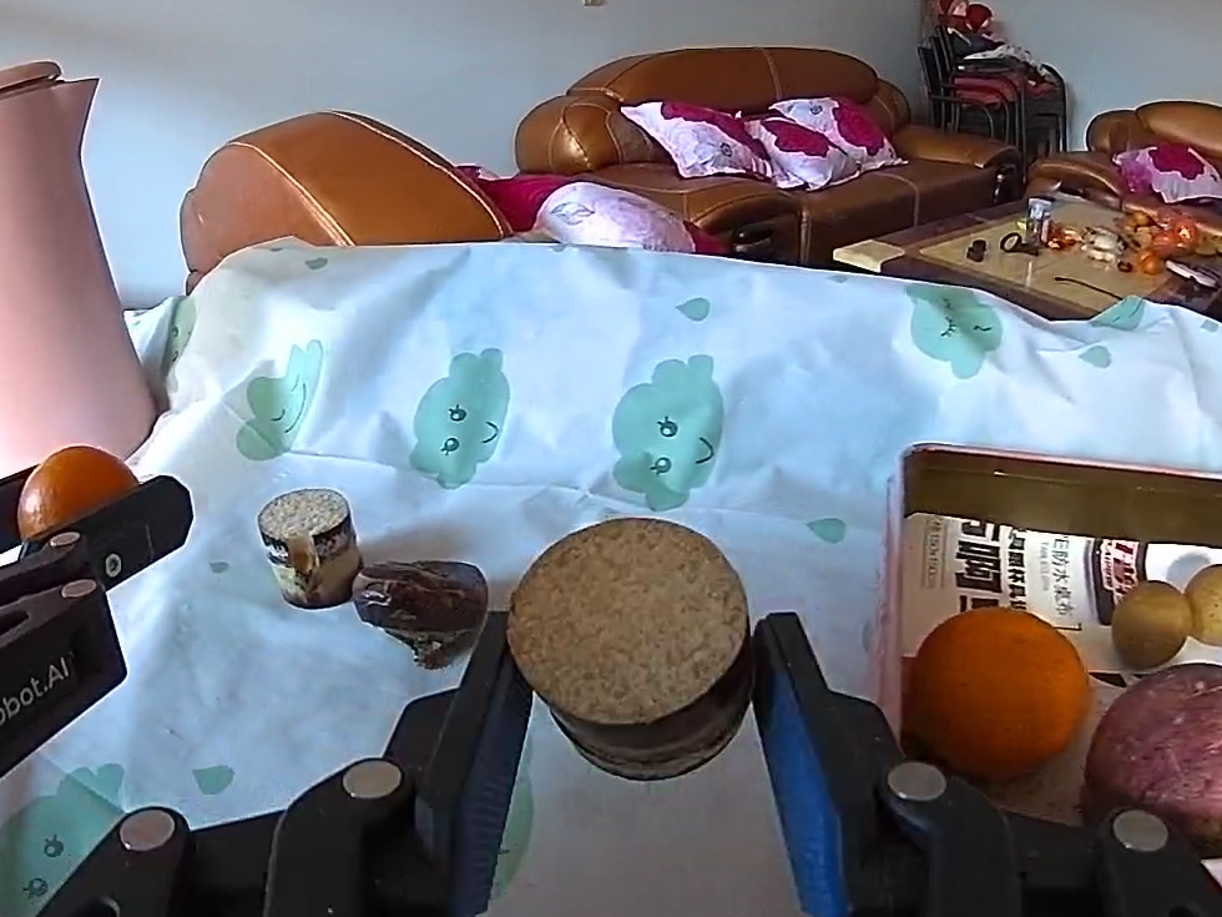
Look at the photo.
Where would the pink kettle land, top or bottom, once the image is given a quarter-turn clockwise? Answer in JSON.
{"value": "top"}
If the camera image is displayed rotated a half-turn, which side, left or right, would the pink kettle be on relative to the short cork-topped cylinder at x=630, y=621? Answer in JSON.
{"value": "right"}
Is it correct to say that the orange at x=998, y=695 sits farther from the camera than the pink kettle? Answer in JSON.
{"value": "no"}
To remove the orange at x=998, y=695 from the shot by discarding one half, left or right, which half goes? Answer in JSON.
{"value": "right"}
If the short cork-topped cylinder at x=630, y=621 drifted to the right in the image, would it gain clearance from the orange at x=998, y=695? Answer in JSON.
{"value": "no"}
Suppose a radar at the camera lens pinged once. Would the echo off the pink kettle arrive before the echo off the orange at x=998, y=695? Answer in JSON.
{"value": "no"}
